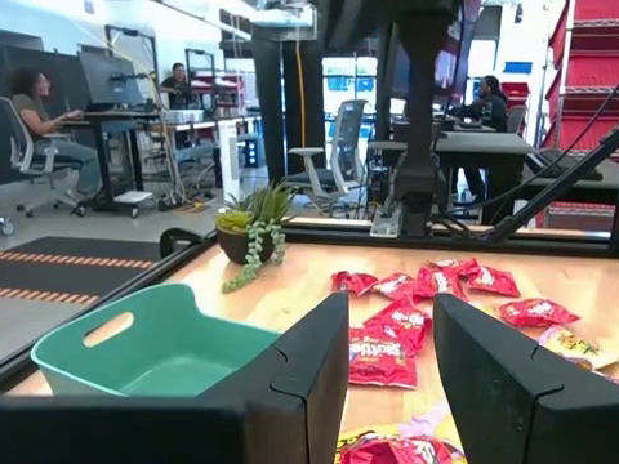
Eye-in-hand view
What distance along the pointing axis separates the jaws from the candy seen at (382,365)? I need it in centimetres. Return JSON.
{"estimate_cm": 22.9}
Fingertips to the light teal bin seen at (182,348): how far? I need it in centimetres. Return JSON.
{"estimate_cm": 36.1}
